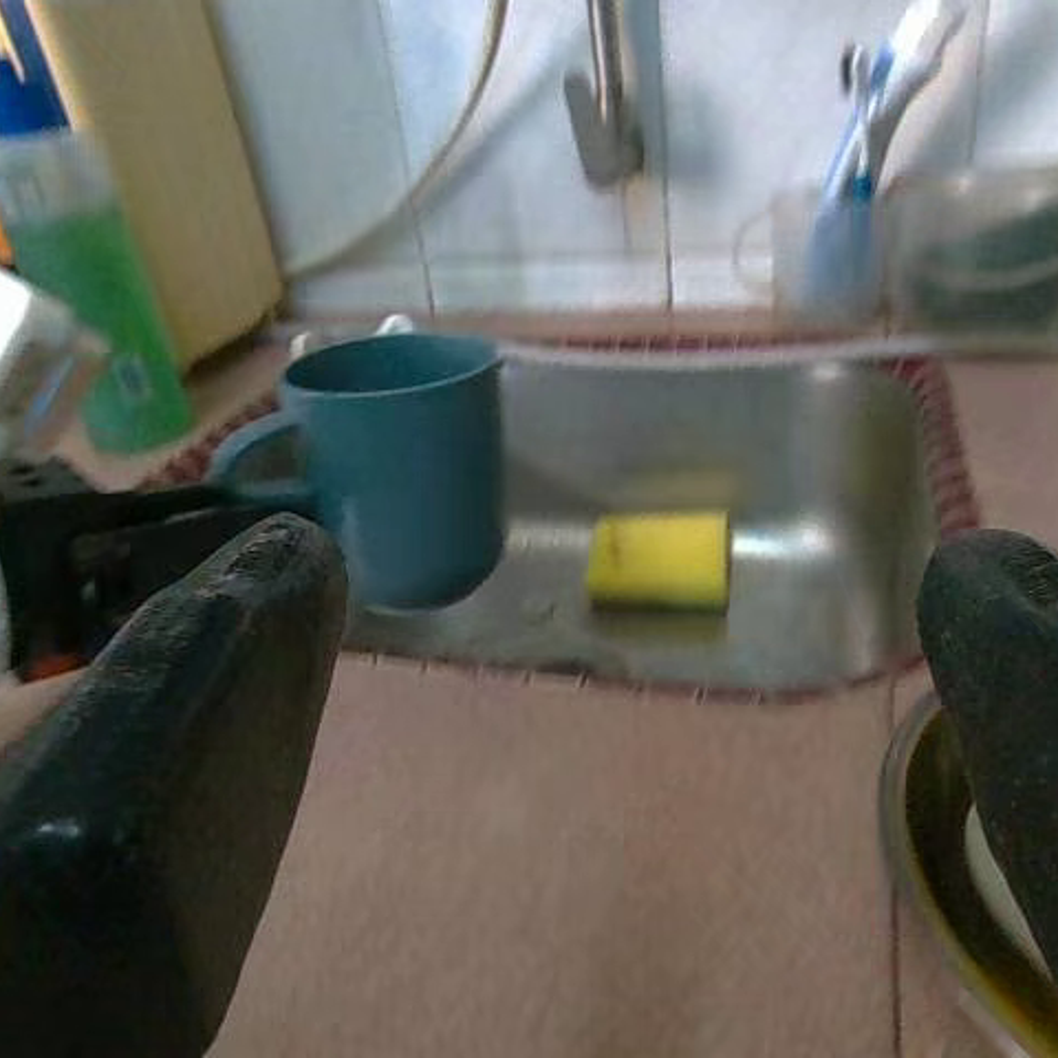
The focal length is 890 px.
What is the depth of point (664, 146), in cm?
60.4
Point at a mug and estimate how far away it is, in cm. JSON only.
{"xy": [384, 424], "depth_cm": 31.2}
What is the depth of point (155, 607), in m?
0.075
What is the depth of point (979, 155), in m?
0.555
